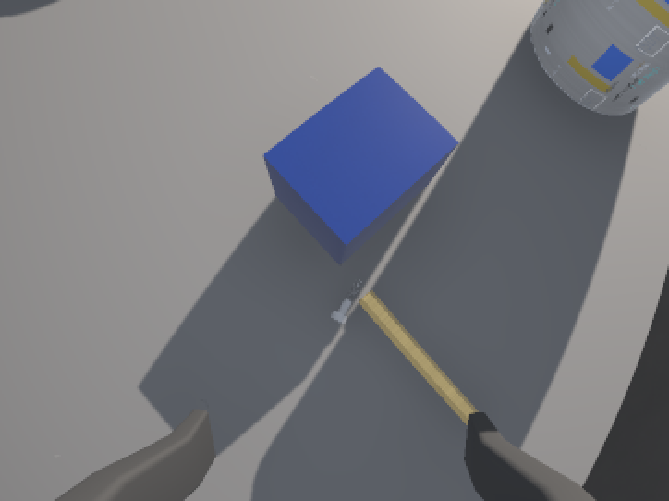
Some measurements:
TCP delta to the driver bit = 28 millimeters to the right, 19 millimeters up, 29 millimeters forward.
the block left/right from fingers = 7 millimeters to the right.
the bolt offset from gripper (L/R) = 2 millimeters to the right.
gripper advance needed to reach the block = 12 millimeters.
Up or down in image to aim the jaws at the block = Up.
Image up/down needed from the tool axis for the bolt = Up.
